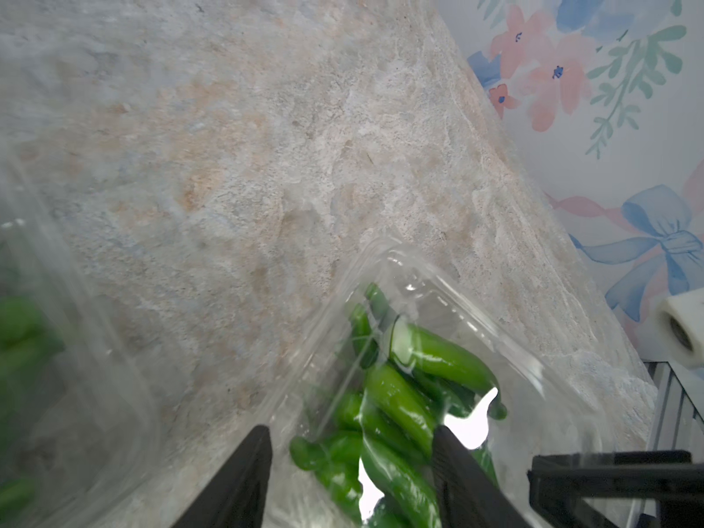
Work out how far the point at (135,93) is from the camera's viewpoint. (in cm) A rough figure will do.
approx. 17 cm

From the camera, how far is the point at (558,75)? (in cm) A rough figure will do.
approx. 37 cm

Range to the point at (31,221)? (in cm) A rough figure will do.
approx. 14 cm

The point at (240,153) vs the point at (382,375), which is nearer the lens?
the point at (382,375)

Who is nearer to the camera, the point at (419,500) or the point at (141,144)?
the point at (419,500)

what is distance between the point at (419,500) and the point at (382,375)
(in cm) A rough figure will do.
approx. 5 cm

